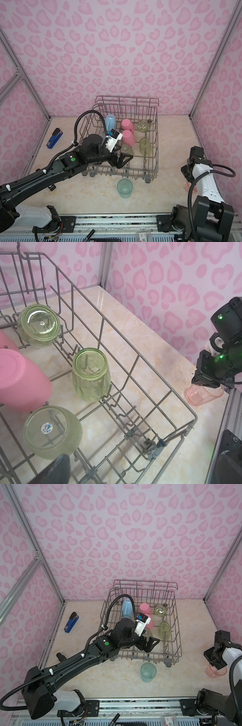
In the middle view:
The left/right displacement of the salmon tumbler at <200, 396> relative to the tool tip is 18.4 centimetres to the right.
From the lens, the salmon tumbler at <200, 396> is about 45.9 centimetres away.
